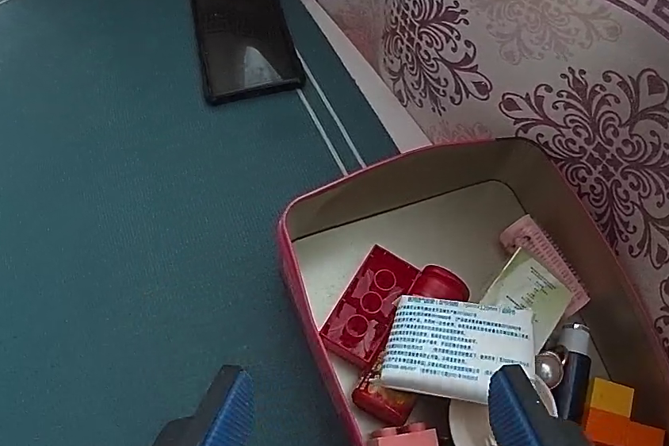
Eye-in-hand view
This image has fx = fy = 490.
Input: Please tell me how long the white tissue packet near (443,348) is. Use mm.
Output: About 72mm, I think.
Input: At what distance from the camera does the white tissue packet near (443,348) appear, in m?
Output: It's about 0.227m away.
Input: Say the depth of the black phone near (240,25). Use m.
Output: I'd say 0.365m.
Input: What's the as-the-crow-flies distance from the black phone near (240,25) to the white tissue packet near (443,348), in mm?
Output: Around 306mm, point to point.
